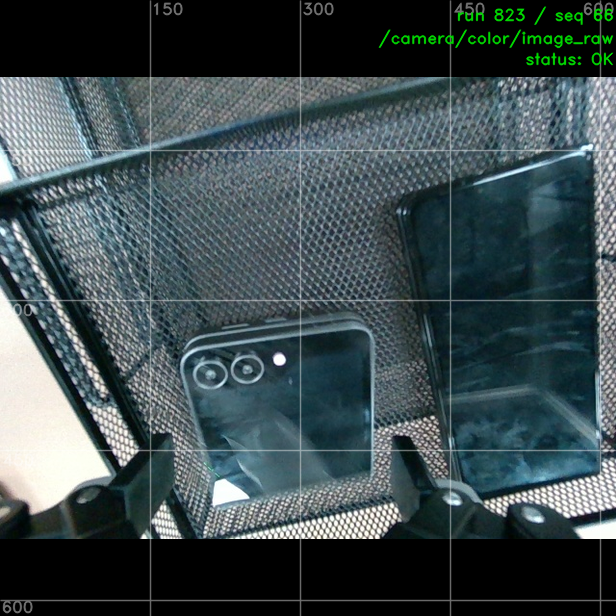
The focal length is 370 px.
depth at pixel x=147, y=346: 19.6 cm
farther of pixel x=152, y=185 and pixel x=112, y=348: Pixel x=112, y=348
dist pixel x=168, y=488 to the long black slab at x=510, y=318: 15.3 cm
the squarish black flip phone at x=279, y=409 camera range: 16.0 cm
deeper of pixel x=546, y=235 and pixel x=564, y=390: Pixel x=564, y=390
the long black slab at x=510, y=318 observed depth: 15.2 cm
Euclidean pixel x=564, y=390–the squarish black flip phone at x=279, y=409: 12.7 cm
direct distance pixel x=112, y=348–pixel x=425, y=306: 13.7 cm
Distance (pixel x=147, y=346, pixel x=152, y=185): 9.9 cm
